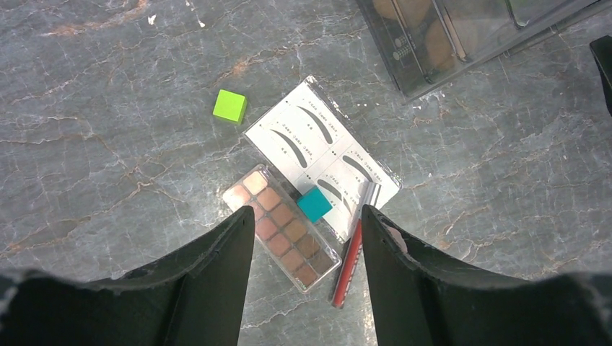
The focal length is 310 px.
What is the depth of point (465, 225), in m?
0.34
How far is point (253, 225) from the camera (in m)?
0.14
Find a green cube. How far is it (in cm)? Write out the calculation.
Position in the image: (230, 106)
Edge pixels: (216, 102), (245, 111)
Apparent size = √((245 − 216)² + (111 − 102)²) = 30 px
Real size ≈ 2.8 cm
Distance = focal length × real size / apparent size = 310 × 2.8 / 30 = 28.9 cm
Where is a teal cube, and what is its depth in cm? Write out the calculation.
Position in the image: (314, 205)
Edge pixels: (305, 192), (323, 216)
Apparent size = √((323 − 305)² + (216 − 192)²) = 30 px
Real size ≈ 2.8 cm
Distance = focal length × real size / apparent size = 310 × 2.8 / 30 = 28.9 cm
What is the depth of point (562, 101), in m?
0.36
